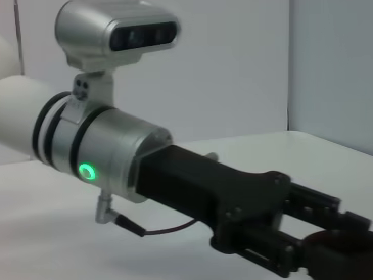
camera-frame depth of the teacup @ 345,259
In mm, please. 335 mm
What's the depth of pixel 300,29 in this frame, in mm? 931 mm
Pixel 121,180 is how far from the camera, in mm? 417 mm
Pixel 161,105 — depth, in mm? 890 mm
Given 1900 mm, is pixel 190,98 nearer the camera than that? Yes
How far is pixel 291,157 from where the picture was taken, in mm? 825 mm
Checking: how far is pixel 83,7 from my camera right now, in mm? 402 mm
